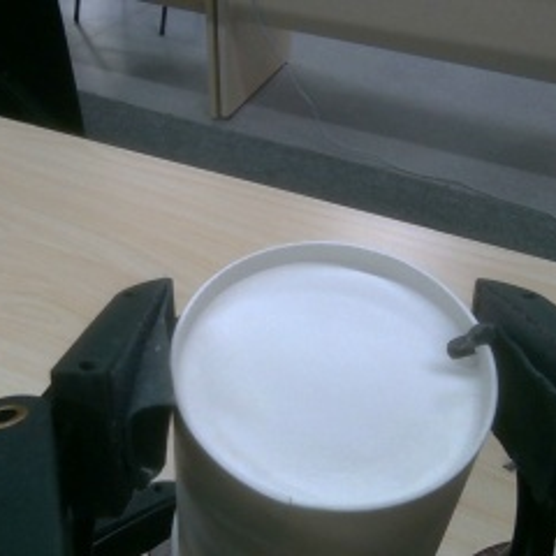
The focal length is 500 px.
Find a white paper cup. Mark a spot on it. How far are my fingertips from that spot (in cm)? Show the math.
Where the fingertips would meet: pixel (315, 318), depth: about 11.2 cm
White paper cup: pixel (334, 415), depth: about 8.0 cm
Ahead = object depth - fingertip depth = 8.0 - 11.2 = -3.2 cm
Right of the fingertips: about 0.1 cm
Down from the fingertips: about 1.3 cm
Straight-line distance = sqrt(ahead^2 + right^2 + down^2) = sqrt((-3.2)^2 + 0.1^2 + 1.3^2) = 3.5 cm
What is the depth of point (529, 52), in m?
1.250
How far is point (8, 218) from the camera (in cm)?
33.2
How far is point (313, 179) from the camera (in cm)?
150.0
